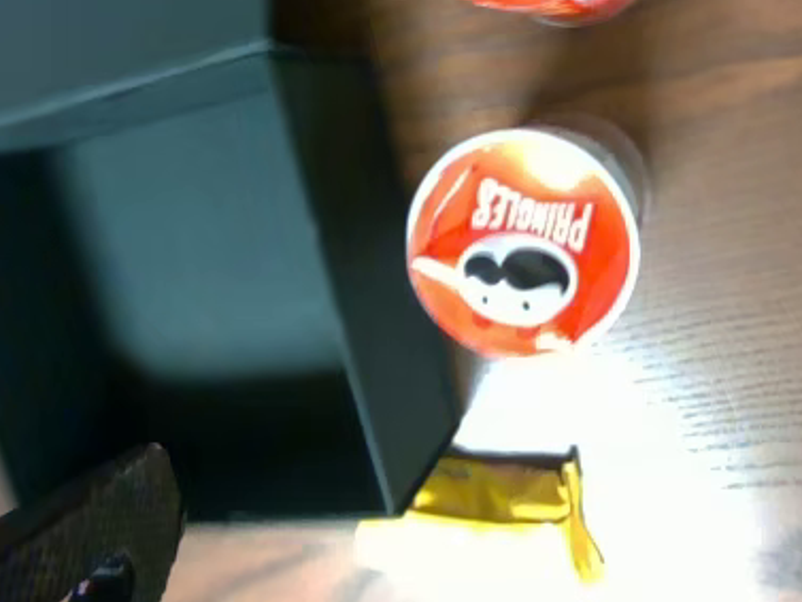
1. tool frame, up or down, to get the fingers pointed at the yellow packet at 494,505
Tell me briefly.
Go down.
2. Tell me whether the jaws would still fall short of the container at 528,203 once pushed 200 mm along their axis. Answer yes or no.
no
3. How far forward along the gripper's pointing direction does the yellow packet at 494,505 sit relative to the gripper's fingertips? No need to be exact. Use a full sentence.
The approach depth from the fingertips to the yellow packet at 494,505 is about 17 cm.
